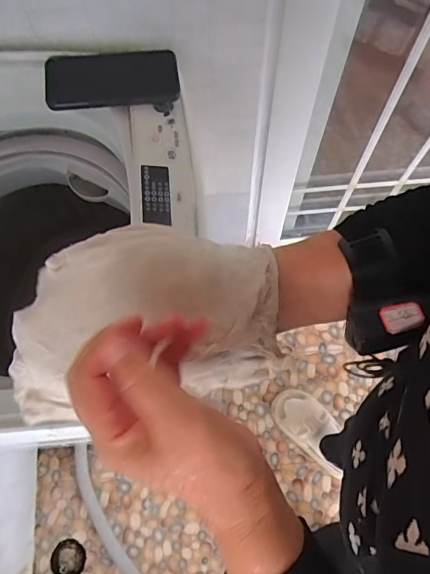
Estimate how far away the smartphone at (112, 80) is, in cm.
60.3
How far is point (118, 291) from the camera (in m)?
0.32
